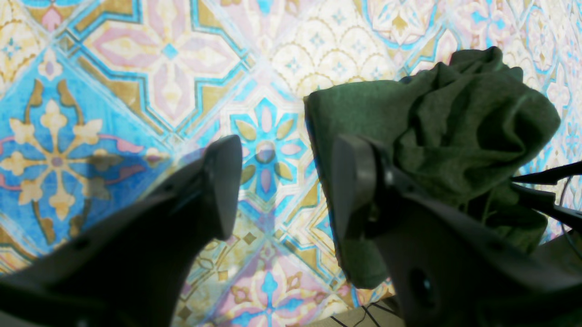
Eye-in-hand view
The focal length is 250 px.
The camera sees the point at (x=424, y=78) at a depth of 0.205m.
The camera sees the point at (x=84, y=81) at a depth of 0.140m.
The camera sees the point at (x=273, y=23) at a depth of 0.177m.
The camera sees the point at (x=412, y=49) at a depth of 0.227m.
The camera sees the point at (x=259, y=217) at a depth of 0.191m.
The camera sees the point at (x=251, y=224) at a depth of 0.189m.
